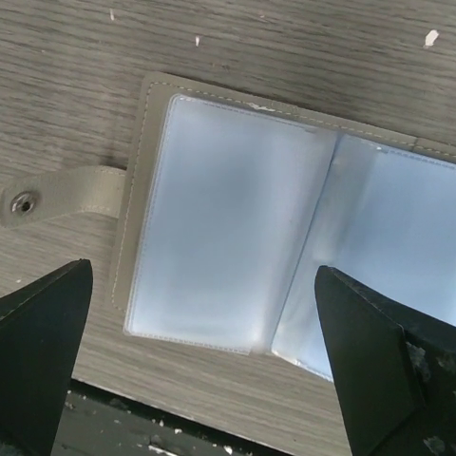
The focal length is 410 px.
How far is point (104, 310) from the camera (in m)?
0.198
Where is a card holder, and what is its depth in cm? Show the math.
Location: (276, 189)
Endpoints: (269, 351), (329, 115)
Apparent size = sqrt((329 - 269)^2 + (351 - 115)^2) = 244 px
Actual size ≈ 9.8 cm
Depth = focal length * actual size / apparent size = 410 * 9.8 / 244 = 16.5 cm
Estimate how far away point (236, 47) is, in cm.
15.0
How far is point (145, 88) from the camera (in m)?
0.161
